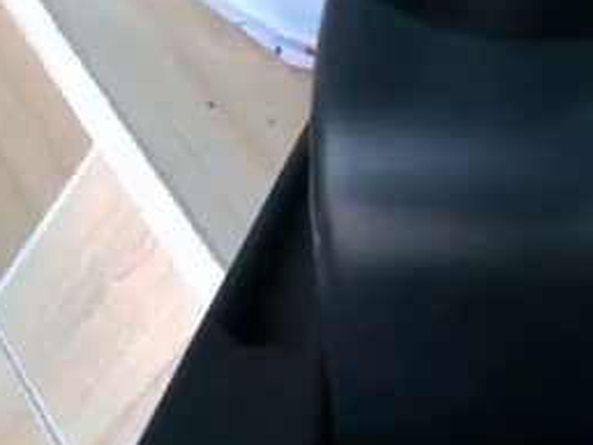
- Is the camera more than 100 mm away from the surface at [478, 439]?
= no
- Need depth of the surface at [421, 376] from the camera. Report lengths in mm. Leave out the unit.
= 64
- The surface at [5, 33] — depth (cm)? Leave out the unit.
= 121.5
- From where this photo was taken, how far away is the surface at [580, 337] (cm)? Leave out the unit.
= 5.9
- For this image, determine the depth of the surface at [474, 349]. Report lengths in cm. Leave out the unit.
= 6.1
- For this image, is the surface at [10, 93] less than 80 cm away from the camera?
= no
